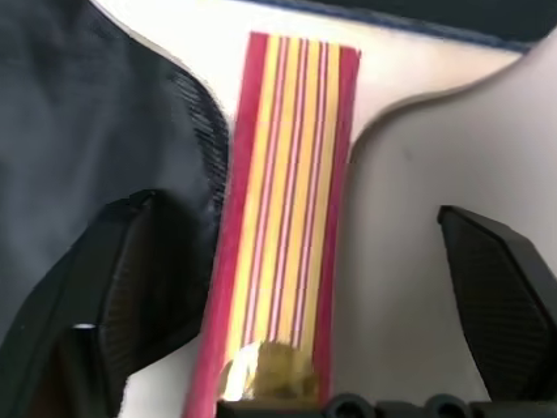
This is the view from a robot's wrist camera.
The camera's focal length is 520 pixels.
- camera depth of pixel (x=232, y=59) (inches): 5.4
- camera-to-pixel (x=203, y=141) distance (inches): 5.4
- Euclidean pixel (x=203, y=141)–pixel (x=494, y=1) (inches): 3.5
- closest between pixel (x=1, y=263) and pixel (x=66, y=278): pixel (x=66, y=278)
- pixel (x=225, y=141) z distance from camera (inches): 5.4
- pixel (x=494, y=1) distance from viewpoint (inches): 5.4
